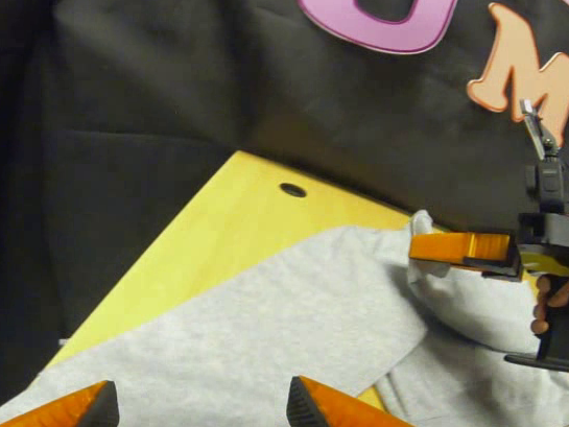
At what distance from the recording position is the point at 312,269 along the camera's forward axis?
37.5 centimetres

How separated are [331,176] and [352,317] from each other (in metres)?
0.43

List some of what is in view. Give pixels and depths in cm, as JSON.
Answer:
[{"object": "sweatshirt", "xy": [229, 355], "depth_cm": 22.3}]

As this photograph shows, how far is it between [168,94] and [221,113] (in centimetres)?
11.5

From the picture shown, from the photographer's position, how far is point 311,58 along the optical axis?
561 millimetres

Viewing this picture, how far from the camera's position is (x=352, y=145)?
0.65 metres

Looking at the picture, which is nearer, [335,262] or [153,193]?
[335,262]

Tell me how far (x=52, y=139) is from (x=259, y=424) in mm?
586

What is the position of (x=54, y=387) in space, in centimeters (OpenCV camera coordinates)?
(-13.4, 12.0, 14.0)

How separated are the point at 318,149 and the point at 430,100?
10.27 inches

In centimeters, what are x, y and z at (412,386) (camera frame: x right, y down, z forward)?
(12.7, 16.8, 25.0)

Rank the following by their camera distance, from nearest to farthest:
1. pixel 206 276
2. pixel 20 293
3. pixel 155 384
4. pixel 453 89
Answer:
pixel 155 384, pixel 206 276, pixel 20 293, pixel 453 89

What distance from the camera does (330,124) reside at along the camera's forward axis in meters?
0.64

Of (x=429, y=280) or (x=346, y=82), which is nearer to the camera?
(x=429, y=280)

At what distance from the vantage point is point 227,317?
25.9cm

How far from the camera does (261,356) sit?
0.767ft

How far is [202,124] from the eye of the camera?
0.62 metres

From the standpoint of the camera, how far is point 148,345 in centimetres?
20.3
